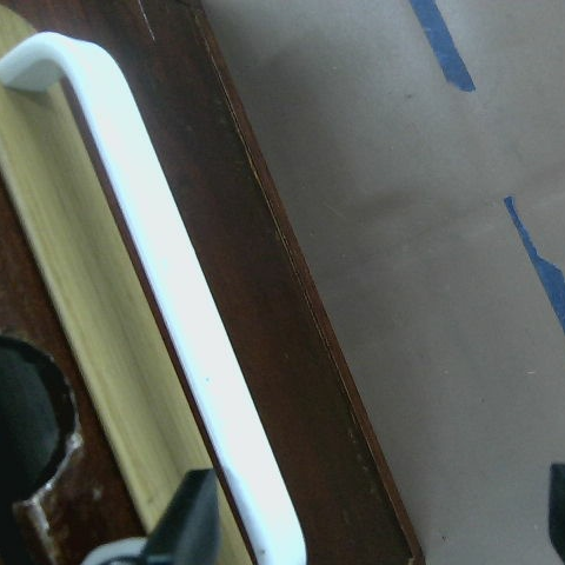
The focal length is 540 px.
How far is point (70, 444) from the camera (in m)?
0.134
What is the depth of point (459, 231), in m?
0.268
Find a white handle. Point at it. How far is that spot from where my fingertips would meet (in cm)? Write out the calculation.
Where the fingertips would meet: pixel (380, 483), depth: about 16.0 cm
White handle: pixel (34, 65), depth: about 14.2 cm
Forward = object depth - fingertip depth = 14.2 - 16.0 = -1.8 cm
Right of the fingertips: about -9.2 cm
Down from the fingertips: about -11.6 cm
Straight-line distance = sqrt(forward^2 + right^2 + down^2) = sqrt((-1.8)^2 + (-9.2)^2 + (-11.6)^2) = 14.9 cm
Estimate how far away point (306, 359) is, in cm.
27.4
